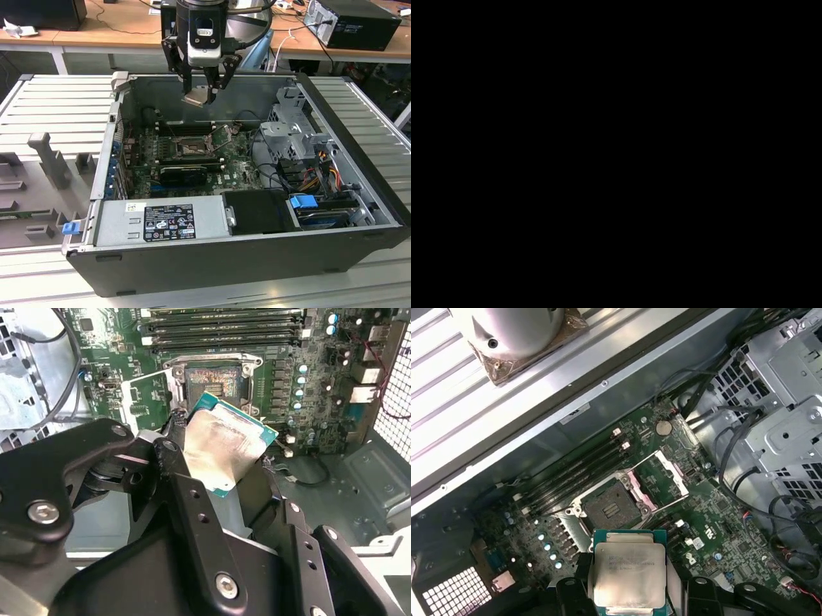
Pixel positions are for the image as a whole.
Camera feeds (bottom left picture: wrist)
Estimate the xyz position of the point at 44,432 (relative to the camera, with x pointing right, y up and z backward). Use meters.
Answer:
(-0.195, 0.036, -0.333)

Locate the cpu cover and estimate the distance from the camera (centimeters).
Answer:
(147, 400), 31.4 centimeters

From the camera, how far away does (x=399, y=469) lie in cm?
24.8

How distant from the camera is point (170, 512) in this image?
0.082m

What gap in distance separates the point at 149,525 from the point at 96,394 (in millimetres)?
257

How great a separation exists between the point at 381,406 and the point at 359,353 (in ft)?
0.188

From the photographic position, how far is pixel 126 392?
258mm

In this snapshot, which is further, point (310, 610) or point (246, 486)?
point (246, 486)

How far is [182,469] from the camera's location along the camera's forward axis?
0.327 feet

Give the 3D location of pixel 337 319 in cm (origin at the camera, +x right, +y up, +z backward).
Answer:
(12.3, 13.3, -26.2)

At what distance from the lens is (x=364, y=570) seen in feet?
0.321

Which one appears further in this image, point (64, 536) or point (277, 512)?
point (277, 512)

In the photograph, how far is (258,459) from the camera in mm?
150

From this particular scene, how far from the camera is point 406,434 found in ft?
0.794

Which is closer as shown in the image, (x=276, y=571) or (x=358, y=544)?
(x=276, y=571)

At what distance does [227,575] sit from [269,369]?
0.873 feet

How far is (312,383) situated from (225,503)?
0.521ft

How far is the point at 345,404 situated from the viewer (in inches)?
12.33
